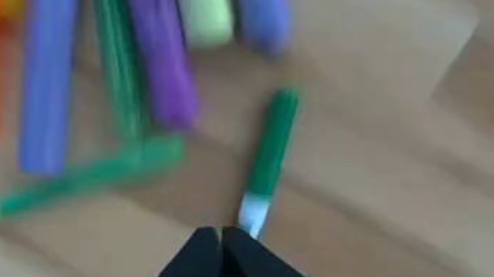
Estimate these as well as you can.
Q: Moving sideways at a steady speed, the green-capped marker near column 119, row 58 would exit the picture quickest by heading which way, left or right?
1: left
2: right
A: 1
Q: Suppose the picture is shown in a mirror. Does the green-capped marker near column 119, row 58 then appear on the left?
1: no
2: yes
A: 1
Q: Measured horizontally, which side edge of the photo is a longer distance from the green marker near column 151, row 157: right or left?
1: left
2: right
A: 2
